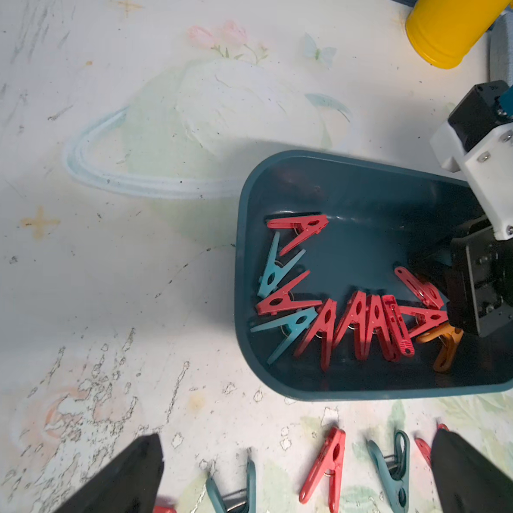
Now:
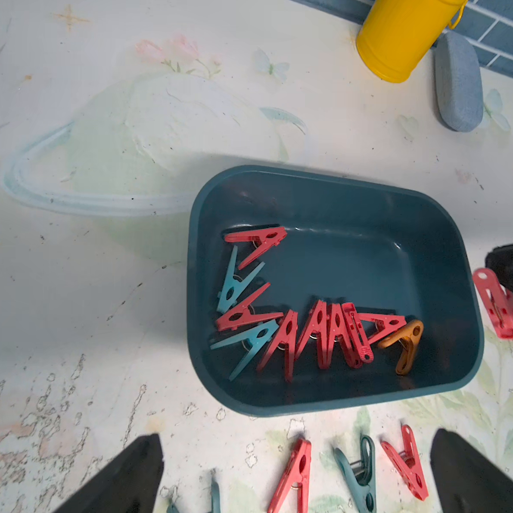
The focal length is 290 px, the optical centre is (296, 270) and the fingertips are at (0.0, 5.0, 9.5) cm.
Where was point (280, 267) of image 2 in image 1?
[320, 255]
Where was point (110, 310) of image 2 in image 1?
[158, 288]
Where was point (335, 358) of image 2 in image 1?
[373, 350]
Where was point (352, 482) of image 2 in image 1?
[385, 475]
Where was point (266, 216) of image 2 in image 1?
[309, 203]
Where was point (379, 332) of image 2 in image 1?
[419, 327]
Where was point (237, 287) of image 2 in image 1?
[278, 272]
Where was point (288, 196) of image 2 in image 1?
[331, 184]
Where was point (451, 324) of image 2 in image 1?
[496, 325]
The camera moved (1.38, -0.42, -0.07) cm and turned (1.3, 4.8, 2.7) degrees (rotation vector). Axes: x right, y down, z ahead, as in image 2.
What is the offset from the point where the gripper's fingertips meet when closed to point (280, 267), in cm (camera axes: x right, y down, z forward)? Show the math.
Same point in image 1: (320, 255)
Lens distortion: small
Without the rotation = (320, 255) rotated by (-1.3, -4.8, -2.7) degrees = (295, 261)
Shift in x = 295 − 280 = 15 px
Pixels from centre = 295 − 296 = -1 px
Depth = (focal length × move right − pixels from centre × move ahead) ÷ shift = (290 × 1.38 − (-1) × (-0.07)) ÷ 15 = (400.2 − 0.07) ÷ 15 = 400.13 ÷ 15 = 26.7 cm
Right of the camera = (x − centre x) × depth ÷ focal length = (280 − 296) × 26.7 ÷ 290 = -1.5 cm
Down from the camera = (y − centre y) × depth ÷ focal length = (267 − 270) × 26.7 ÷ 290 = -0.3 cm
Offset = (right, down, depth) − fingertips = (-1.5, -0.3, 26.7) − (0.0, 5.0, 9.5) = (-1.5, -5.3, 17.2) cm
Between the fingers? no
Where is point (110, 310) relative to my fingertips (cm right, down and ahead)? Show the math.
Same point in image 1: (158, 288)
Lens distortion: small
Without the rotation = (158, 288) rotated by (-1.3, -4.8, -2.7) degrees = (128, 303)
Shift in x = 128 − 110 = 18 px
Pixels from centre = 128 − 296 = -168 px
Depth = (focal length × move right − pixels from centre × move ahead) ÷ shift = (290 × 1.38 − (-168) × (-0.07)) ÷ 18 = (400.2 − 11.76) ÷ 18 = 388.44 ÷ 18 = 21.6 cm
Right of the camera ≈ -13.8 cm
Down from the camera ≈ 2.8 cm
Offset = (right, down, depth) − fingertips = (-13.8, 2.8, 21.6) − (0.0, 5.0, 9.5) = (-13.8, -2.2, 12.1) cm
Between the fingers? no
